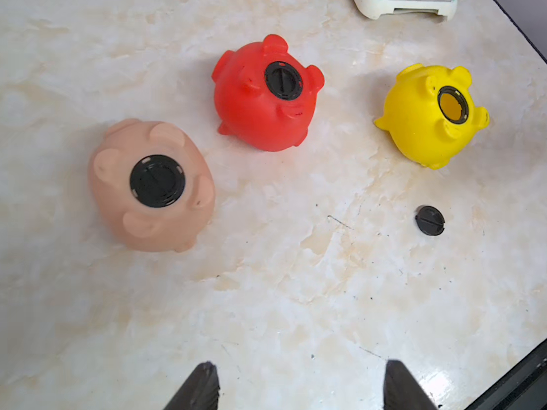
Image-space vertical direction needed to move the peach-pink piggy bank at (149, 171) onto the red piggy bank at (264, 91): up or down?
up
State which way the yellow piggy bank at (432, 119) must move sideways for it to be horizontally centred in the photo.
left
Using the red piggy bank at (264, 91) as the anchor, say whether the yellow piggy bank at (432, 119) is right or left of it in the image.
right
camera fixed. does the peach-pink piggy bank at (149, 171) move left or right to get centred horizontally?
right
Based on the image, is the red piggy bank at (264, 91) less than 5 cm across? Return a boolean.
false
